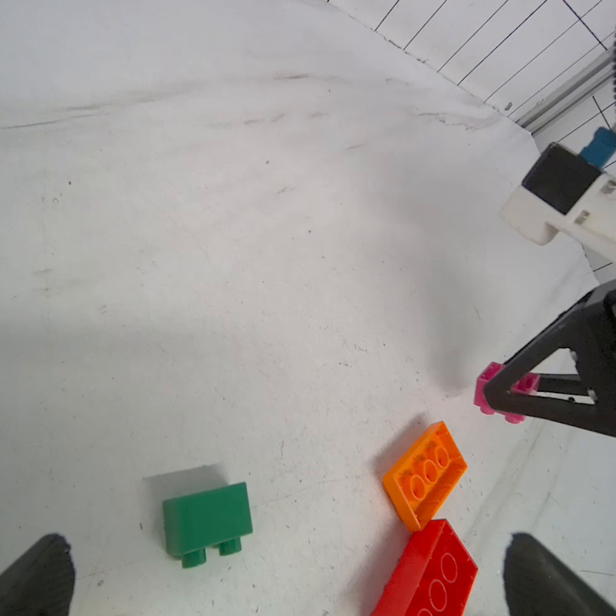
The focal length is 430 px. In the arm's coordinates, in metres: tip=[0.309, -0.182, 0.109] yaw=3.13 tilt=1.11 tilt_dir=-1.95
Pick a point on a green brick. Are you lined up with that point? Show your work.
Green brick: at (205, 517)
Going straight down, the gripper lands at: (139, 562)
Gap right in the picture: about 0.019 m
Gap up in the picture: about 0.014 m
Picture right, in the arm's axes = (cos(yaw), sin(yaw)) = (cos(3.13), sin(3.13)) = (-1.000, 0.012)
Picture up, in the arm's axes = (-sin(yaw), cos(yaw)) = (-0.012, -1.000)
Move = gap right * picture right + gap up * picture up = 0.019 * (-1.000, 0.012) + 0.014 * (-0.012, -1.000) = (-0.019, -0.014) m
Goal = tip + move = (0.309, -0.182) + (-0.019, -0.014) = (0.290, -0.196) m
Length of the move = sqrt((-0.019)^2 + (-0.014)^2) = 0.024 m
Lined up (within 0.02 m)? 0.024 >= 0.02, so no
